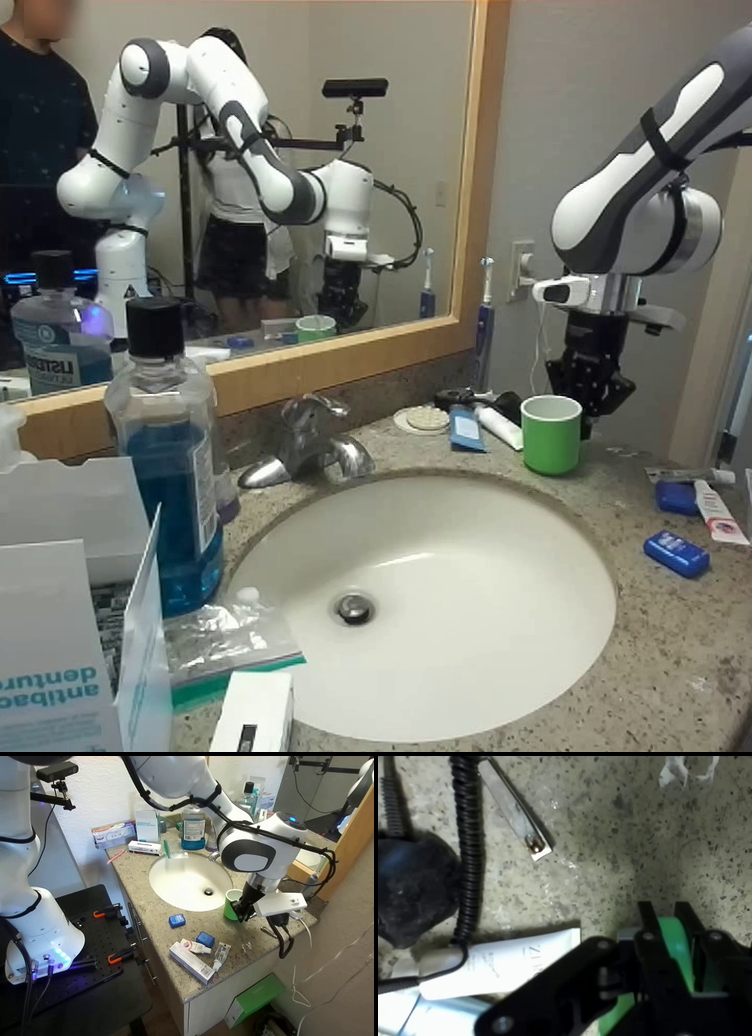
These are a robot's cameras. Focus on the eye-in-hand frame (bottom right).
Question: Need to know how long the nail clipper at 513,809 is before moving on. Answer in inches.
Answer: Roughly 2.3 inches

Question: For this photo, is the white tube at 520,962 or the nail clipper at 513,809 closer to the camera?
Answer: The nail clipper

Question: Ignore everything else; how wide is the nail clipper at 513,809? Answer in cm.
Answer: Roughly 1.2 centimetres

